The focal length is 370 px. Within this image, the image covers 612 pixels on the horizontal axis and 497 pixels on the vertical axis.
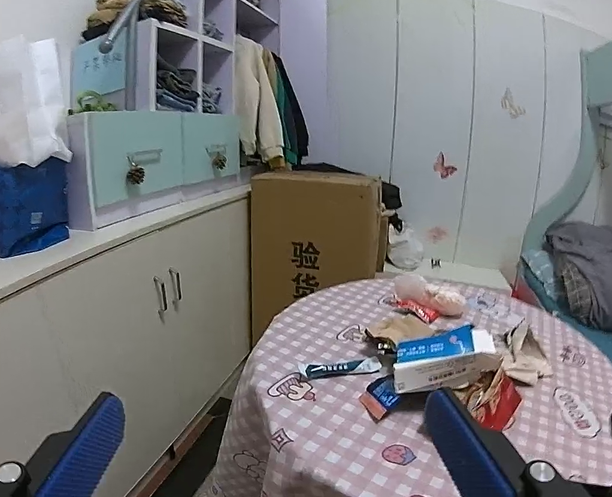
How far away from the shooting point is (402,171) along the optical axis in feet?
5.992

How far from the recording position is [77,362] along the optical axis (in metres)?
0.628

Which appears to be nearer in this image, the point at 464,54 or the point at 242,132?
the point at 242,132

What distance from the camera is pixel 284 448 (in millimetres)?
307

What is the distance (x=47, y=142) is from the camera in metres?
0.607

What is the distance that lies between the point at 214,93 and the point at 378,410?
4.344ft

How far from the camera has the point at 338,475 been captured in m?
0.271

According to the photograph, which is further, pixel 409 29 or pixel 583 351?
pixel 409 29

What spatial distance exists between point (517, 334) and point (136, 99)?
3.454 feet

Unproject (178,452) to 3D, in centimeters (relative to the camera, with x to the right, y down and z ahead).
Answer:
(-41.0, 65.9, 101.2)

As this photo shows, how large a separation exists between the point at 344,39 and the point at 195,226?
1342 mm

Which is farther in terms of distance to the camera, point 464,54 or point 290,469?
point 464,54

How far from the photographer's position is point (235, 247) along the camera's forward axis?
51.04 inches

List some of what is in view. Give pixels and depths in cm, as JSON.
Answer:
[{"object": "cardboard box", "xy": [312, 243], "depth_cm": 130.2}, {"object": "long white cabinet", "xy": [31, 345], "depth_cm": 51.4}, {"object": "table", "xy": [330, 464], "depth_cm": 28.4}, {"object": "carton", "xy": [441, 360], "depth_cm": 33.6}]

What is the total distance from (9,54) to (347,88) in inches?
61.60

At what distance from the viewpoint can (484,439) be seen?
0.077 m

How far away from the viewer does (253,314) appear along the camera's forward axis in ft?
4.763

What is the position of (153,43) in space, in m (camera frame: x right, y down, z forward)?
(-0.420, -0.607, 0.878)
